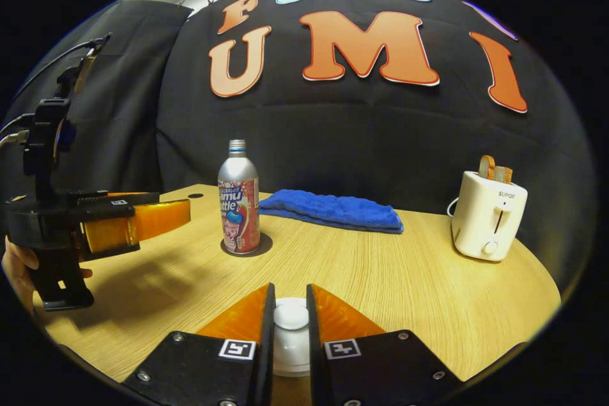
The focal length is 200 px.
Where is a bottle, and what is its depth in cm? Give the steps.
Pixel: (239, 201)
Opposite edges: (219, 198), (257, 196)
Size in pixels = √((257 − 219)² + (198 − 196)²) = 38 px
Actual size ≈ 5.9 cm
Depth = focal length × actual size ÷ size in pixels = 200 × 5.9 ÷ 38 = 31.1 cm
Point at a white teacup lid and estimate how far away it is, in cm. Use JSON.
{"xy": [291, 316], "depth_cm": 11.0}
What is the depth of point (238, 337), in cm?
8.1
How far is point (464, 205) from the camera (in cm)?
30.6
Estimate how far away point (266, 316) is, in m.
0.105
